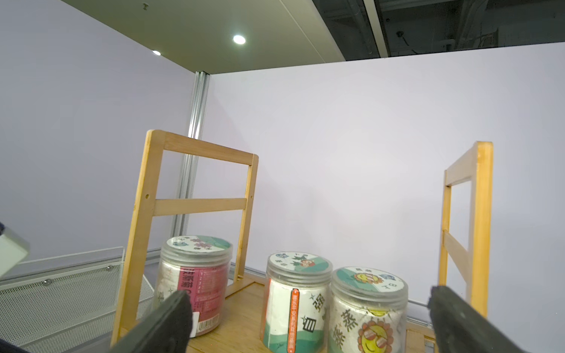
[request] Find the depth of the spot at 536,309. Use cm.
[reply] 42.9
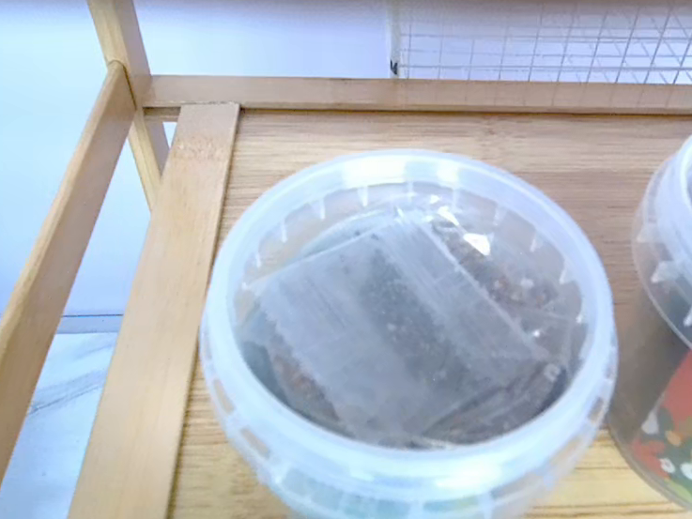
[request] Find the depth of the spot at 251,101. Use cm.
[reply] 22.8
